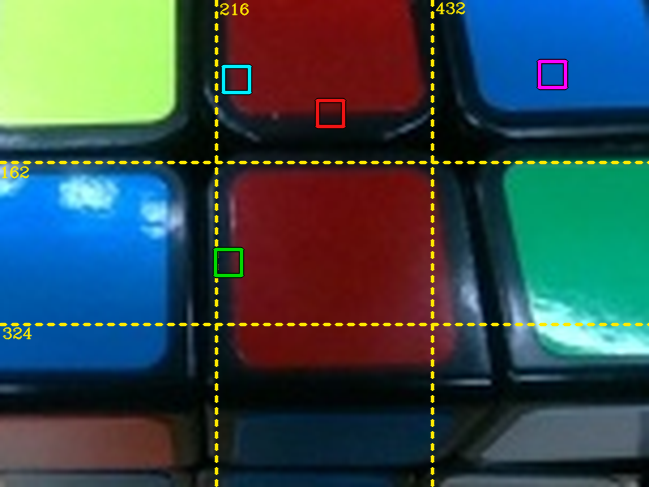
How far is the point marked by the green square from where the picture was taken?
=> It's 62 mm away.
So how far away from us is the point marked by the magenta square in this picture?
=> 69 mm from the camera.
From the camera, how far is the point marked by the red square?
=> About 66 mm.
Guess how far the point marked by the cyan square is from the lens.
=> About 67 mm from the camera.
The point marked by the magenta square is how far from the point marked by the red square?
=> Straight line: 17 mm.
